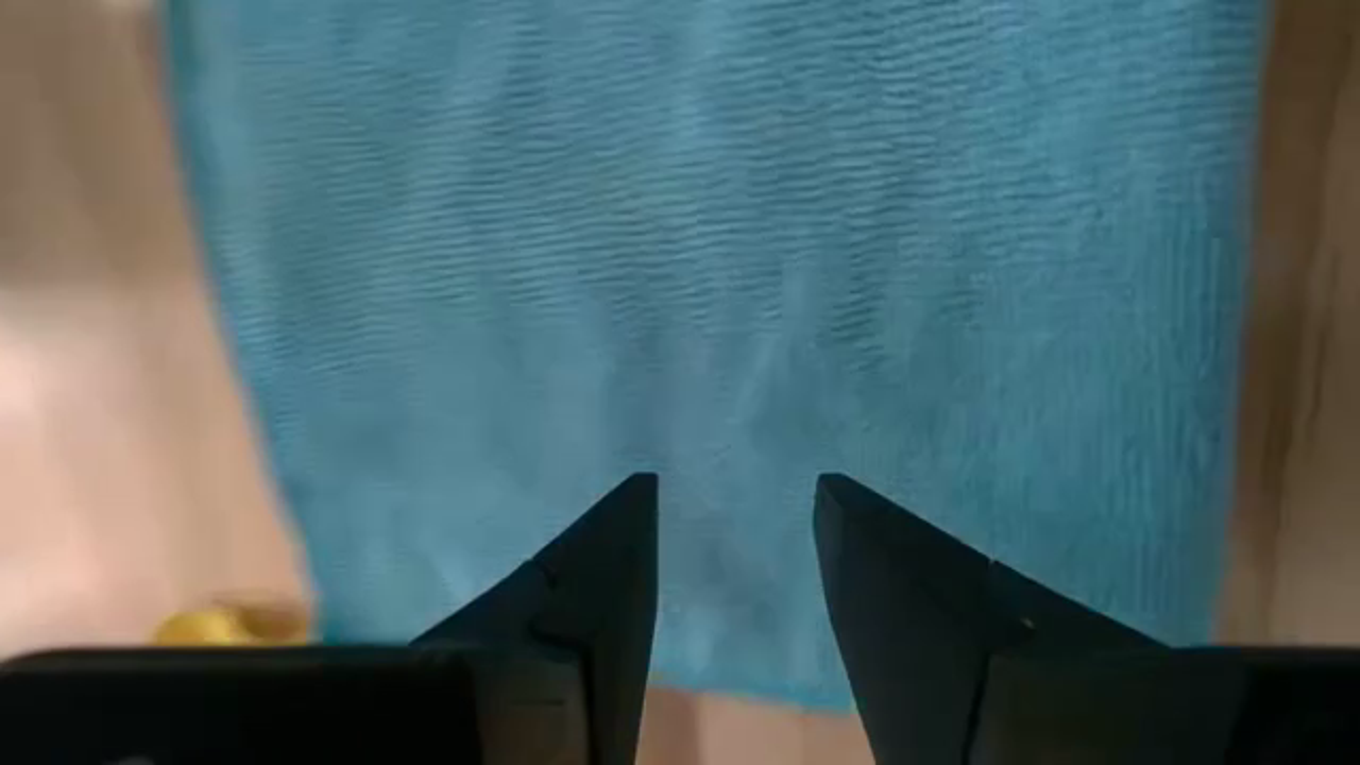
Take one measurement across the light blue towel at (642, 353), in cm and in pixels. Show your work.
True size ≈ 21.0 cm
Edges: (239, 353), (1235, 353)
Apparent size = 1235 - 239 = 996 px
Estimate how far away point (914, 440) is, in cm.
11.9
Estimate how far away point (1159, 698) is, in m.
0.04
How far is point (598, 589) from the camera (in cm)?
6.7
